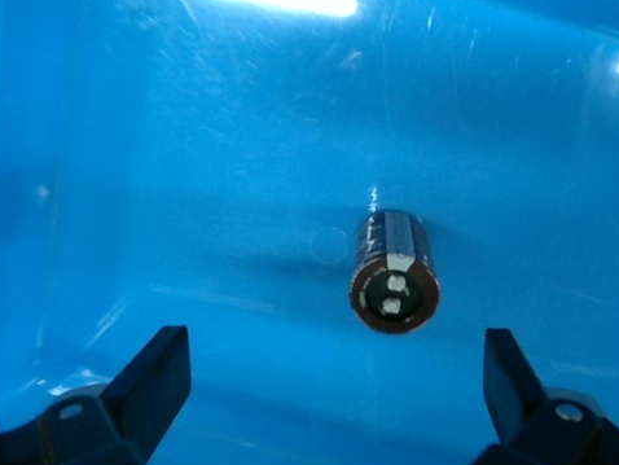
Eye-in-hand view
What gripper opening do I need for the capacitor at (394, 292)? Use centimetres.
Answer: Close to 2.7 centimetres.
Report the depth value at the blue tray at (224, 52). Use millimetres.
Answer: Looks like 188 millimetres.
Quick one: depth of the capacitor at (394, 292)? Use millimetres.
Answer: Roughly 168 millimetres.
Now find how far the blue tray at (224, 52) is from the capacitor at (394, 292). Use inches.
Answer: Looks like 4.2 inches.
